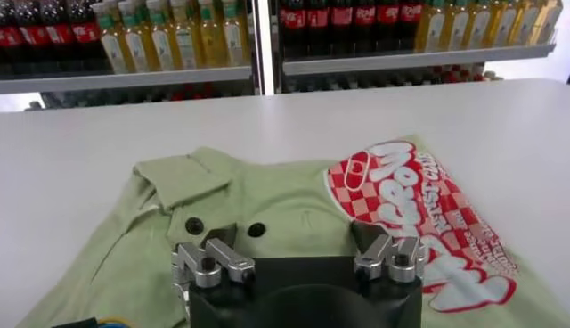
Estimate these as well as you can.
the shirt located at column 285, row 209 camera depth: 24.5cm
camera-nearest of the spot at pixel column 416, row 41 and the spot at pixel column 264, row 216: The spot at pixel column 264, row 216
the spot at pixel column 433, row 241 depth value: 21.6cm
